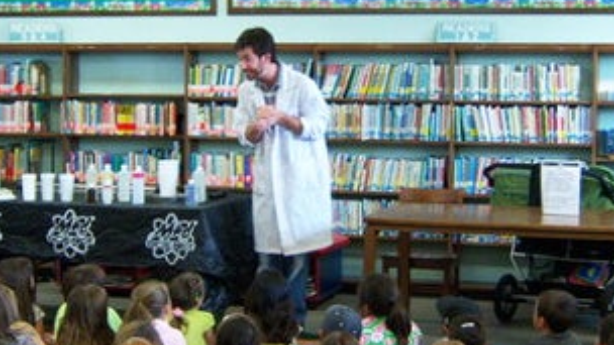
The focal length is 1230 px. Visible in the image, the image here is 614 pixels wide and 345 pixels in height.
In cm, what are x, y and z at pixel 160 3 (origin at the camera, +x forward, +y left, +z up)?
(913, 109, 126)

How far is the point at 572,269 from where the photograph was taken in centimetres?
754

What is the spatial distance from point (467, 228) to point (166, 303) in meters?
2.19

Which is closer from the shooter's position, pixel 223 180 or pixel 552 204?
pixel 552 204

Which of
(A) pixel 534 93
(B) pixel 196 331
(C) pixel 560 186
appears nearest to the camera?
(B) pixel 196 331

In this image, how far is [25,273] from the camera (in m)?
5.02

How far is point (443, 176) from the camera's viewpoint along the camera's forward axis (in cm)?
861

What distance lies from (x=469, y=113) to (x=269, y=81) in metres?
2.23

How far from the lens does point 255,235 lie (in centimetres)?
697

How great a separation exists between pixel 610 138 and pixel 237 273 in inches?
111

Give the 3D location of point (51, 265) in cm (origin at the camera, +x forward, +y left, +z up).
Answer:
(806, 169, -61)

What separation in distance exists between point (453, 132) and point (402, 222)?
2.19 meters

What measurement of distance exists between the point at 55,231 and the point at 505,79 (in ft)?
10.8

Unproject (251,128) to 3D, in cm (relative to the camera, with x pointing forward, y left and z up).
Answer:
(665, 30, 24)

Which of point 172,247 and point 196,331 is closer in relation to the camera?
point 196,331

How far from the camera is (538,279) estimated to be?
24.9 ft

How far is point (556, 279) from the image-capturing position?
756 centimetres

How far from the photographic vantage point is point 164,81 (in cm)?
925

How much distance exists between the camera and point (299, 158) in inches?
270

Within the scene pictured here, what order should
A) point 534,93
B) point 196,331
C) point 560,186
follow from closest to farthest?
point 196,331
point 560,186
point 534,93

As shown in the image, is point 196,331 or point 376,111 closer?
point 196,331

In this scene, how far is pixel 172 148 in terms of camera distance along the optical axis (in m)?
9.17

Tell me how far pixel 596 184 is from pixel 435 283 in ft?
5.41
